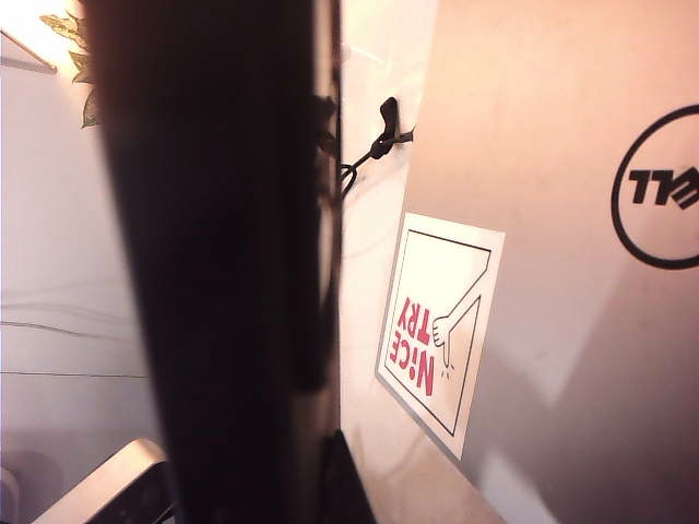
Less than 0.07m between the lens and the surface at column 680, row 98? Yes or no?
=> no
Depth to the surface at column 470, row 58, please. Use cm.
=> about 22.2cm
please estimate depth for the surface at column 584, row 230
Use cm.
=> about 14.8cm
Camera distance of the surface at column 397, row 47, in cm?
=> about 36.7cm
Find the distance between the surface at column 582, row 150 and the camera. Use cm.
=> about 15.3cm
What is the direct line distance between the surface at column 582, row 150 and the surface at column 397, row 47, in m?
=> about 0.250m
